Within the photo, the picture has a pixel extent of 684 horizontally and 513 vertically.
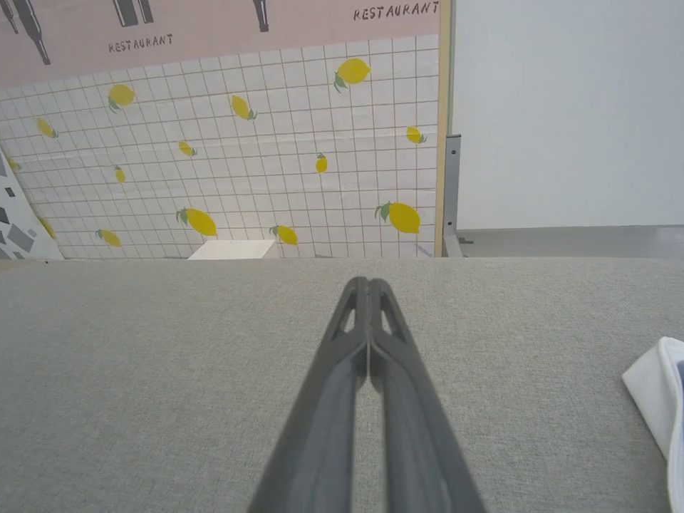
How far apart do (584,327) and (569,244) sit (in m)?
0.93

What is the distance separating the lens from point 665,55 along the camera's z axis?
31.28 inches

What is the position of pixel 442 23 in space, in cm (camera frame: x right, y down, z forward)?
(20.9, -48.0, 71.0)

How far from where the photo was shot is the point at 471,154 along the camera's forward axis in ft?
3.28

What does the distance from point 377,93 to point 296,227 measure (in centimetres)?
41.8

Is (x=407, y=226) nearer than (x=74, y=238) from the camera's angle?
Yes

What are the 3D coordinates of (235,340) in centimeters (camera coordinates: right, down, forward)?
(-9.8, 7.8, 33.1)

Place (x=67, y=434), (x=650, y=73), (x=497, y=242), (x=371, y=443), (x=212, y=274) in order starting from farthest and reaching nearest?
(x=497, y=242)
(x=650, y=73)
(x=212, y=274)
(x=67, y=434)
(x=371, y=443)

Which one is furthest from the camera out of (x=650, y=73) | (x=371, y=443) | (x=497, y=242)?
(x=497, y=242)

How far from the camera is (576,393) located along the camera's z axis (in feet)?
0.79

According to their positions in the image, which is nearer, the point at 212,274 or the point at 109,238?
the point at 212,274

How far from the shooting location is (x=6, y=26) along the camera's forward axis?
865 mm

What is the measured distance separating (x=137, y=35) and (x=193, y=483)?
98.0cm

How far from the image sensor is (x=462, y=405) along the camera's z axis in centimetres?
24.2

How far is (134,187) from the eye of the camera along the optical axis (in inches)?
41.23

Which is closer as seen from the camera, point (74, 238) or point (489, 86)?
point (489, 86)

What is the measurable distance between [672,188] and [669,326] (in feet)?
3.14

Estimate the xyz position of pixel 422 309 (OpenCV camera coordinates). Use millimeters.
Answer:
(80, 52, 341)

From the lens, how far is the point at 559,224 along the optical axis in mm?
1049

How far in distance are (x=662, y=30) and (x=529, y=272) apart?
2.868 ft

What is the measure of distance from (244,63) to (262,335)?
73.1 cm

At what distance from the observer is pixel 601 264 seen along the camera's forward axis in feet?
1.29

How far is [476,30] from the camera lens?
854mm
